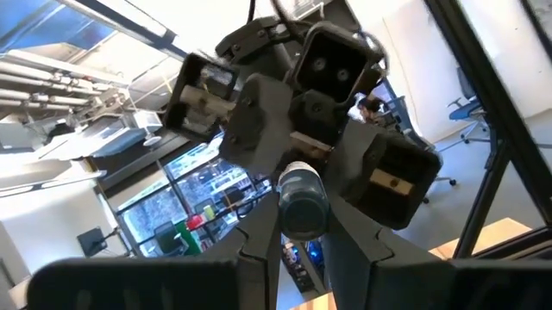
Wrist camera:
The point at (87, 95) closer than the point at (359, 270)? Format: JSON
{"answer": false}
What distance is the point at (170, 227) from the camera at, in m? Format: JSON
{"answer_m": 4.76}
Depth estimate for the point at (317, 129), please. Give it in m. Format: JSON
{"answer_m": 0.19}
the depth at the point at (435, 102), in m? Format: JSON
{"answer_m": 4.25}
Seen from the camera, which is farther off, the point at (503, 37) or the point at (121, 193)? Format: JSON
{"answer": "point at (121, 193)"}
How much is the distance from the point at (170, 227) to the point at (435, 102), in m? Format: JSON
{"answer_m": 4.76}
